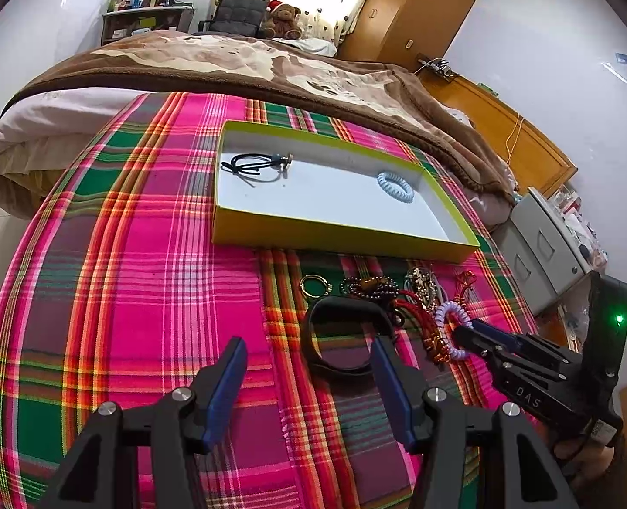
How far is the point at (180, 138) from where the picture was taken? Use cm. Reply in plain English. The camera sees the point at (180, 138) at a depth of 25.4 cm.
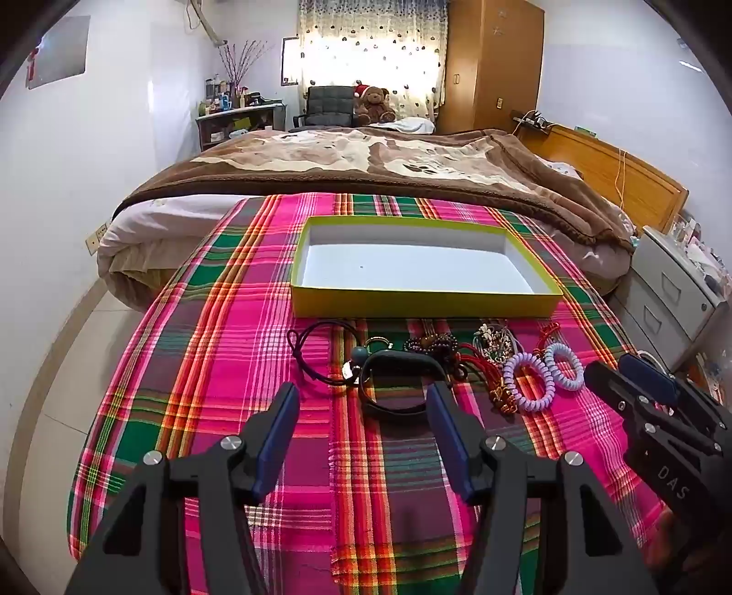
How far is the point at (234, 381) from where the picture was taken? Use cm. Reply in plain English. The camera sees the point at (234, 381) at a depth of 19.4 cm.
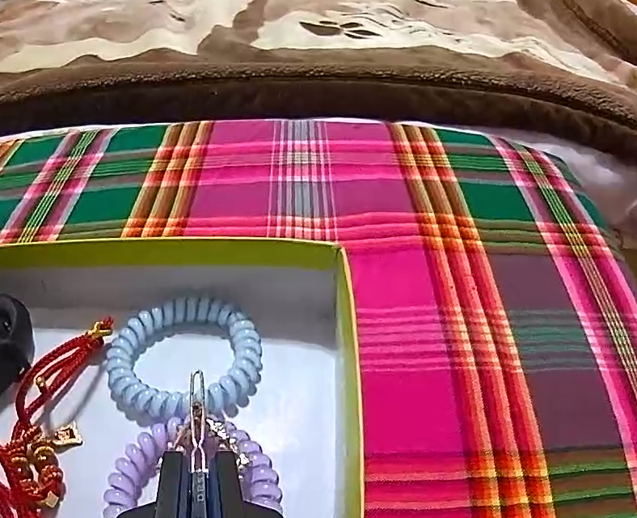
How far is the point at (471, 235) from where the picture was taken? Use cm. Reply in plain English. The camera sees the point at (471, 235) at a depth of 23.2 cm.
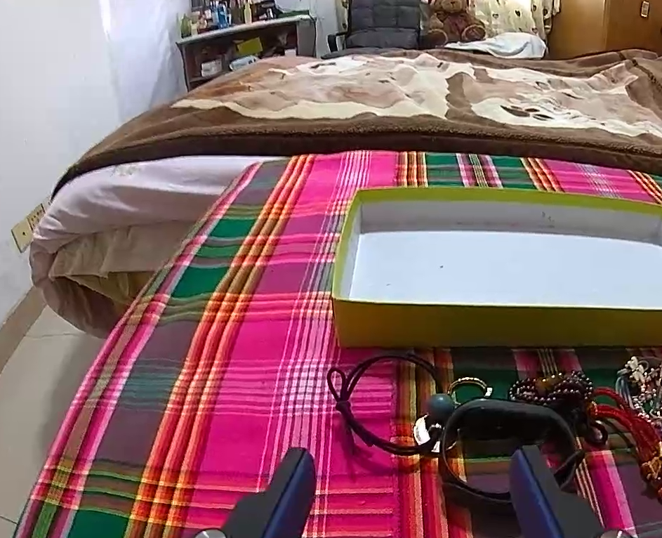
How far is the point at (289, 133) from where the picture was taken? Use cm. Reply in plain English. The camera sees the point at (289, 133) at a depth of 65.2 cm.
